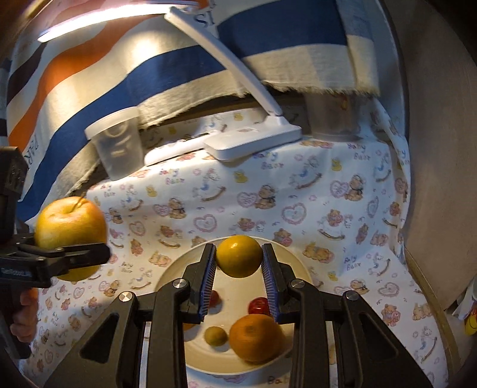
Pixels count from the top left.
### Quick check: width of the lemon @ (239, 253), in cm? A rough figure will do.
The lemon @ (239, 253) is roughly 3 centimeters across.

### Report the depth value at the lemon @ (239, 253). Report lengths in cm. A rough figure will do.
Along the camera's viewing axis, the lemon @ (239, 253) is 11 centimeters out.

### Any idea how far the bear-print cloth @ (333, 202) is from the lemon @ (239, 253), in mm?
Measured in 3D, the distance from the bear-print cloth @ (333, 202) to the lemon @ (239, 253) is 184 millimeters.

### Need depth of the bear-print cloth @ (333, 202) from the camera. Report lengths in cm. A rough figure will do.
The distance between the lens and the bear-print cloth @ (333, 202) is 23 centimeters.

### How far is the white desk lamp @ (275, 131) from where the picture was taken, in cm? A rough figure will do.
The white desk lamp @ (275, 131) sits 22 centimeters from the camera.

